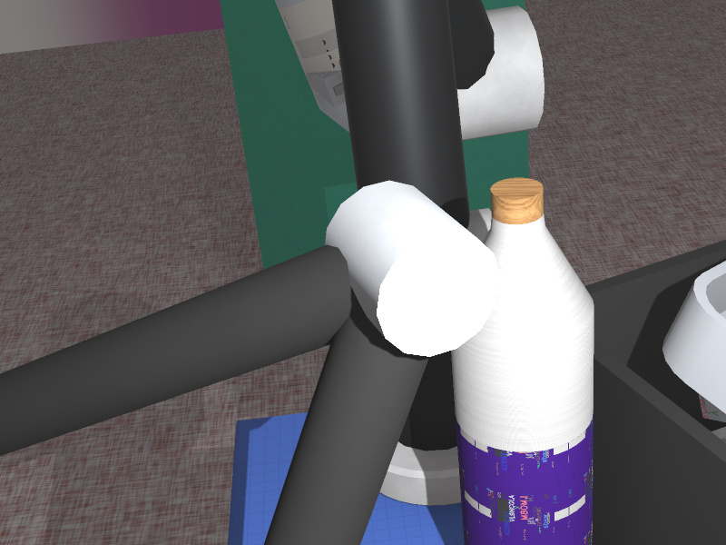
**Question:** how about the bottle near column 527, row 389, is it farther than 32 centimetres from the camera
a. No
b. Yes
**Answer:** b

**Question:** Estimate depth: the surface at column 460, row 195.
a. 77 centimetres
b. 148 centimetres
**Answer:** a

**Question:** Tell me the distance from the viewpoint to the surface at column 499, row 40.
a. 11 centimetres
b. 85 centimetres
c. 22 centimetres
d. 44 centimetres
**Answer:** b

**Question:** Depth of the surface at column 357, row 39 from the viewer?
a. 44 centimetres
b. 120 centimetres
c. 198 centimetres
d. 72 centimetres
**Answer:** d

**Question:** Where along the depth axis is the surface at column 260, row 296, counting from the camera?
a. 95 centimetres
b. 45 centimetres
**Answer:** b

